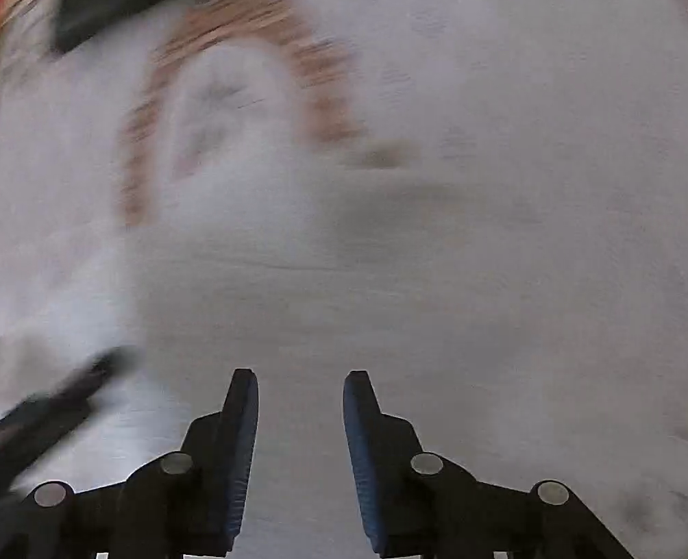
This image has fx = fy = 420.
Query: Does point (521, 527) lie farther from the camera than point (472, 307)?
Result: no
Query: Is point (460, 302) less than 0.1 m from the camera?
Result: no
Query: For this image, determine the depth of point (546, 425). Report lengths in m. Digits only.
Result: 0.197
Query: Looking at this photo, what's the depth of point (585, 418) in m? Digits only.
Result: 0.191
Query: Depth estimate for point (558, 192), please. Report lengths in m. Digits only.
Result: 0.205
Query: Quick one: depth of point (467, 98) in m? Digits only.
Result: 0.222
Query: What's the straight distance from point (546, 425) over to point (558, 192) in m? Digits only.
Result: 0.121
